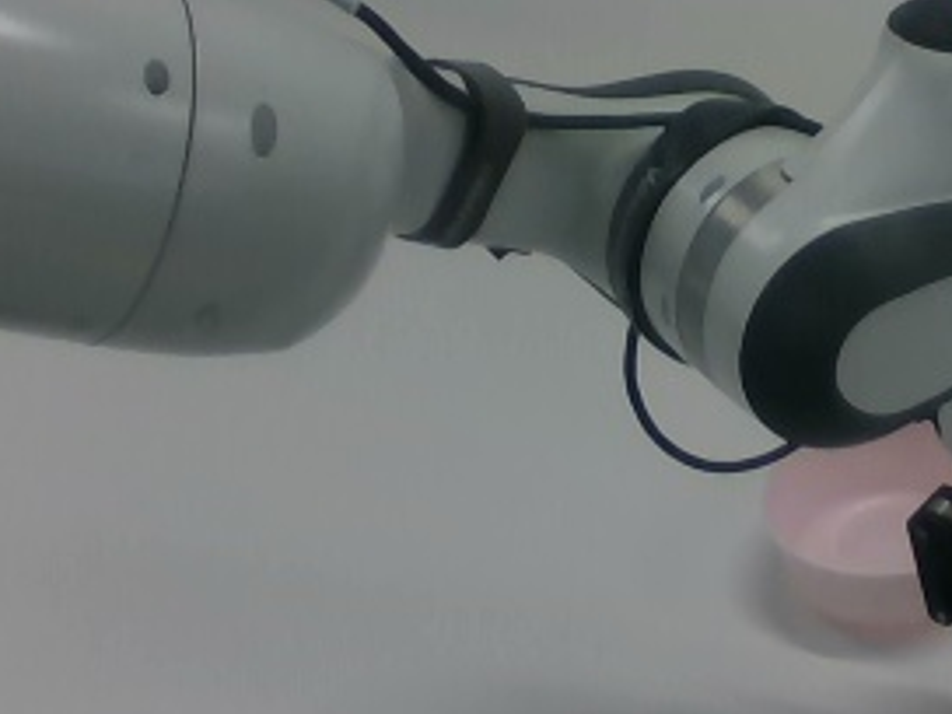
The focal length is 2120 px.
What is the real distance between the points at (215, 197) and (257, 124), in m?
0.023
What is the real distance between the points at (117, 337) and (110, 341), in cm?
0.4
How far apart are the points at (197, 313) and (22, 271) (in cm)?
4.9
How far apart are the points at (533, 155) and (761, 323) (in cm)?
11.3
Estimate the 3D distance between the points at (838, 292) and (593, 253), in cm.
12.6
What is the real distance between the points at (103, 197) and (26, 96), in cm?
3.3
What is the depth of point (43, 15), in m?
0.554
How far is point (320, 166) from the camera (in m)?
0.587
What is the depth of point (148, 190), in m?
0.562
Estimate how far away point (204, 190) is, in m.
0.567
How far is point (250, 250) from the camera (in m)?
0.580
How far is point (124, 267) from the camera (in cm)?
56.9
